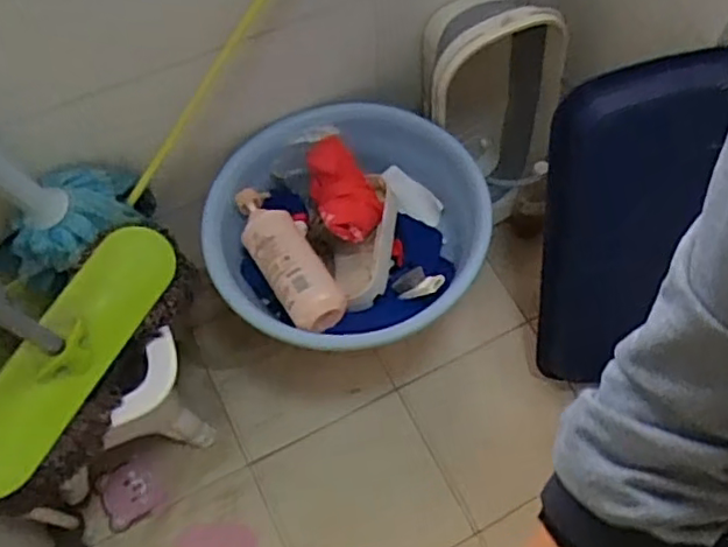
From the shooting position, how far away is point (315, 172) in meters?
1.115

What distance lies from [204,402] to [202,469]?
4.78 inches

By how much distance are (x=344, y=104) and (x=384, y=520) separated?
0.733m

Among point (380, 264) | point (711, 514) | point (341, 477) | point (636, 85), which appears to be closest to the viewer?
point (711, 514)

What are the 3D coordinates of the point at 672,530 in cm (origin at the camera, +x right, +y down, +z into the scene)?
(16.2, 13.5, 35.4)

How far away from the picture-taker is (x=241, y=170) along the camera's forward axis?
1134mm

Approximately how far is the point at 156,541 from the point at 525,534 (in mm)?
656

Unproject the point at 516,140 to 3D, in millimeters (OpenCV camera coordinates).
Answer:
(345, -300, 1560)

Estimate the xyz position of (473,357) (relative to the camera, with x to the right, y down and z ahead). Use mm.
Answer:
(220, 168, 1393)

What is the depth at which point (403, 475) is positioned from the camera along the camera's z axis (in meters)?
1.300

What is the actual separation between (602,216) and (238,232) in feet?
1.983

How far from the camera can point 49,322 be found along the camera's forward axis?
100.2 centimetres

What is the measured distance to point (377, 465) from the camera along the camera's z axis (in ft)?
4.298

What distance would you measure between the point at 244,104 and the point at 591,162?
576 millimetres

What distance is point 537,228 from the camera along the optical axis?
146.3 cm

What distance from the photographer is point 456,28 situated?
1151mm

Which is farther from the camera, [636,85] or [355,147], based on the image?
[355,147]

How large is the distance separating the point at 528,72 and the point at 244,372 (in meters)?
0.840

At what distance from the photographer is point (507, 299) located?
143.5 cm

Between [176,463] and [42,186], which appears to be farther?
[176,463]

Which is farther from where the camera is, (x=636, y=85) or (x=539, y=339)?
(x=539, y=339)

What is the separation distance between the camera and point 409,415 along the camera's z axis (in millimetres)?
1339

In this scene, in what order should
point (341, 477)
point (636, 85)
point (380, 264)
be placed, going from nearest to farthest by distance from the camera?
point (636, 85)
point (380, 264)
point (341, 477)
